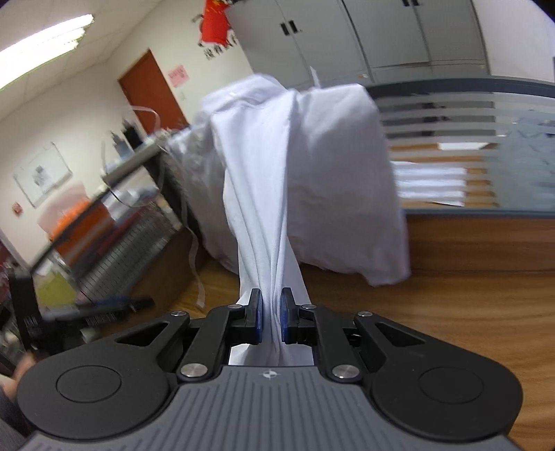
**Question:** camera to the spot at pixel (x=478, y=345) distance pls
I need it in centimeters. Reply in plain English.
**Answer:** Seen from the camera, the spot at pixel (x=478, y=345) lies at a depth of 26.5 cm.

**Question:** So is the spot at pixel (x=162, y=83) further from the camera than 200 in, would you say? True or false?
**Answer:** False.

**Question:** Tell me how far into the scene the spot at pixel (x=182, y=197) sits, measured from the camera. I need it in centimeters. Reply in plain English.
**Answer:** The spot at pixel (x=182, y=197) is at a depth of 59.8 cm.

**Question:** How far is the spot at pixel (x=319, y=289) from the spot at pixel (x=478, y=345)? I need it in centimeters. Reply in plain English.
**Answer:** Taking depth into account, the spot at pixel (x=319, y=289) and the spot at pixel (x=478, y=345) are 32.1 cm apart.

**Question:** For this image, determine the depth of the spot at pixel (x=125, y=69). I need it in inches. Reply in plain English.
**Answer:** From the lens, the spot at pixel (x=125, y=69) is about 99.8 in away.

